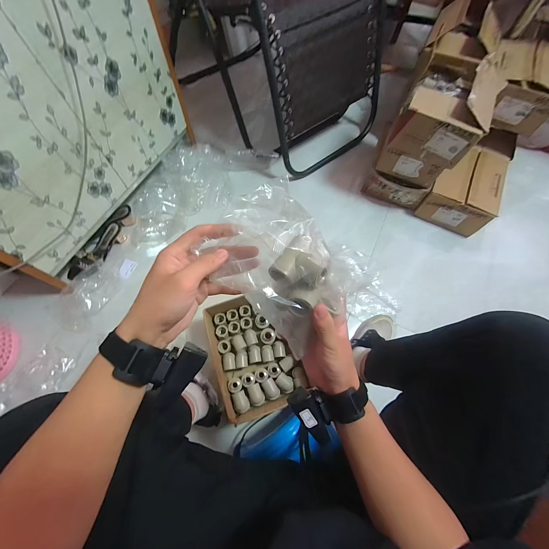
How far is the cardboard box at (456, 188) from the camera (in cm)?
98.8
